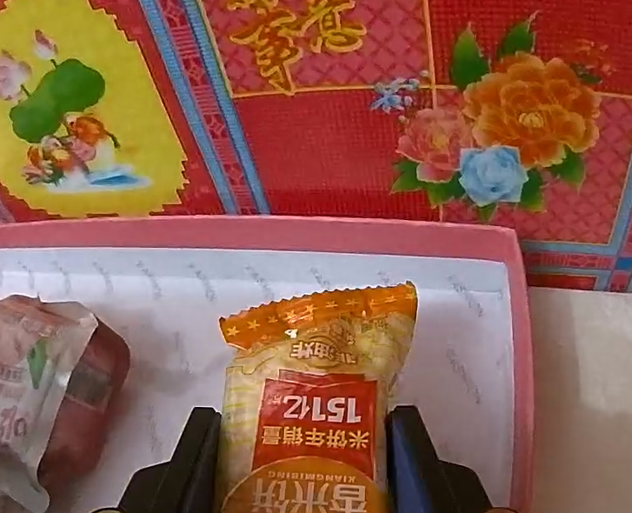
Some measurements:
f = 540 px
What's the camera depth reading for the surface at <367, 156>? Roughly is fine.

The surface at <367, 156> sits 7 inches from the camera.

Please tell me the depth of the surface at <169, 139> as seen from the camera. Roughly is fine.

The z-distance from the camera to the surface at <169, 139> is 7 inches.

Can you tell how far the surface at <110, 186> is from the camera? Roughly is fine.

The camera is separated from the surface at <110, 186> by 8 inches.

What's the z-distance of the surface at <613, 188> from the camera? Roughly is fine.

The camera is separated from the surface at <613, 188> by 6 inches.

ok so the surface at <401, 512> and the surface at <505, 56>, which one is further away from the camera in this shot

Between the surface at <401, 512> and the surface at <505, 56>, the object deeper in the scene is the surface at <505, 56>.

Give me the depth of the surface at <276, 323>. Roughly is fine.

The z-distance from the camera to the surface at <276, 323> is 5 inches.

